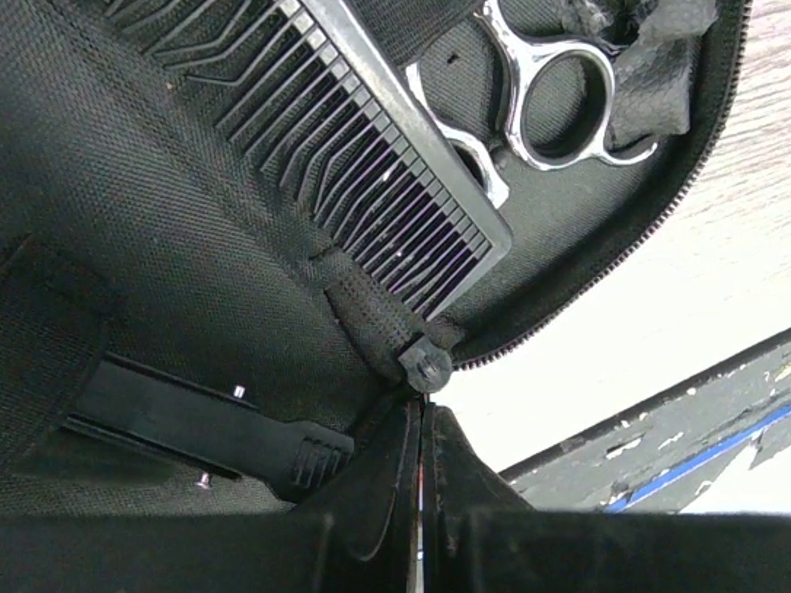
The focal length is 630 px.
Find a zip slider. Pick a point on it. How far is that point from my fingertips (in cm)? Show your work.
Where the fingertips would meet: pixel (414, 410), depth ≈ 14.9 cm
Zip slider: pixel (427, 364), depth ≈ 14.0 cm
Ahead = object depth − fingertip depth = 14.0 − 14.9 = -0.9 cm
Right of the fingertips ≈ 0.3 cm
Down from the fingertips ≈ -1.1 cm
Distance = √(ahead² + right² + down²) = √((-0.9)² + 0.3² + (-1.1)²) = 1.5 cm
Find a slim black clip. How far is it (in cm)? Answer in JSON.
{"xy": [175, 415], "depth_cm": 11.2}
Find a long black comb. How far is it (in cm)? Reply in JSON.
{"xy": [364, 171], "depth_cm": 10.6}
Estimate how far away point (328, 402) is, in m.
0.141
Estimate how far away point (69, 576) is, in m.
0.032
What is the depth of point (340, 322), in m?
0.129
